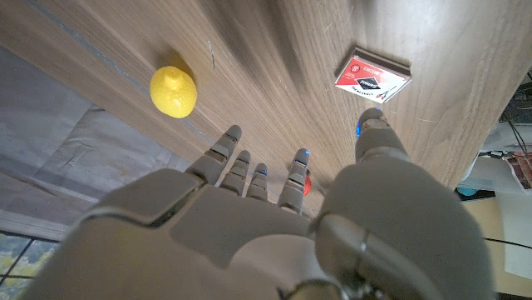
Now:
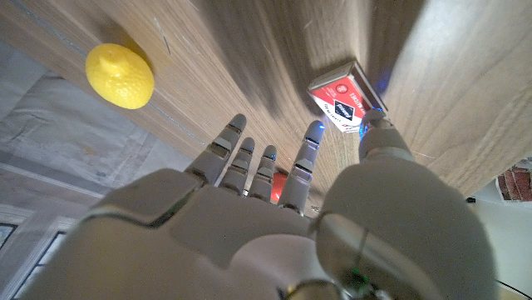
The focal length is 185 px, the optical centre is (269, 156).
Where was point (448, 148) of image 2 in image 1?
[445, 109]
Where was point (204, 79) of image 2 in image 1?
[239, 86]
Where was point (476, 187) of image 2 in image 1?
[478, 145]
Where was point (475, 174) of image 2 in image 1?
[473, 131]
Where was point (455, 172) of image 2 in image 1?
[457, 133]
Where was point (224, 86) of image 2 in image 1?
[256, 88]
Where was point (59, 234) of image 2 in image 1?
hidden
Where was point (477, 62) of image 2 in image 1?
[450, 33]
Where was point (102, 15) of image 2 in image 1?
[164, 46]
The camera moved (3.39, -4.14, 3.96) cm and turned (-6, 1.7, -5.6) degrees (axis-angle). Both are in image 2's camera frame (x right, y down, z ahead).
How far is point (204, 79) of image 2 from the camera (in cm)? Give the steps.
In image 1: (239, 86)
Lens distortion: small, but non-square pixels can throw off triangulation
Depth by eye ≈ 20.5 cm
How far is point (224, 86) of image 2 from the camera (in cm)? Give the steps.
In image 1: (256, 88)
Lens distortion: small, but non-square pixels can throw off triangulation
Depth by eye ≈ 20.1 cm
